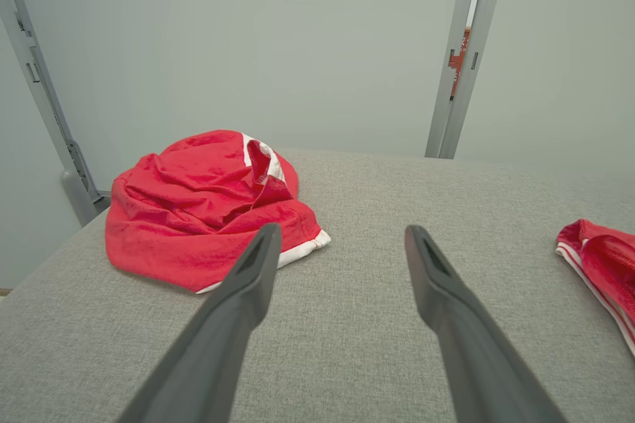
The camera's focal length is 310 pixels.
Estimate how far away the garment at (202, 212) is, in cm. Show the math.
True span ~ 19.8 cm
Edges: (106, 245), (297, 180)
Span in the image = sqrt((297 - 106)**2 + (245 - 180)**2) = 202 px
Depth = focal length * true span / span in the image = 310 * 19.8 / 202 = 30.4 cm
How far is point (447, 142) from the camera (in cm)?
78.3
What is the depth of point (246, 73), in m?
0.721
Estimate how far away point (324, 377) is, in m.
0.194
